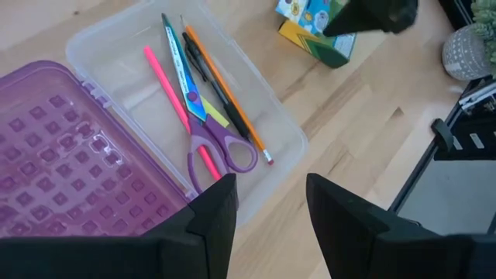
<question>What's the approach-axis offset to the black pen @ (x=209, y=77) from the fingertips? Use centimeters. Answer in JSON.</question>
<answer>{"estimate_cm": 18.1}</answer>
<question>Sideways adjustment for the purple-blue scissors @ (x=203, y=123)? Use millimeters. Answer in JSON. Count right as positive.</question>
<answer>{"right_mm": -57}</answer>
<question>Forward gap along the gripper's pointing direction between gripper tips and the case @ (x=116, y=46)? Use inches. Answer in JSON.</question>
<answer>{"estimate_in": 6.4}</answer>
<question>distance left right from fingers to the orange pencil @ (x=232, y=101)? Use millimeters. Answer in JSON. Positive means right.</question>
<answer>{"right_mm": -30}</answer>
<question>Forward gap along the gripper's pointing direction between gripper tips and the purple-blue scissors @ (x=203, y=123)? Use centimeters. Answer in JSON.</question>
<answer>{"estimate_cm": 14.3}</answer>
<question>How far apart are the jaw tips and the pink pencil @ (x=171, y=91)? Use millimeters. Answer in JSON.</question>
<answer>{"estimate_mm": 180}</answer>
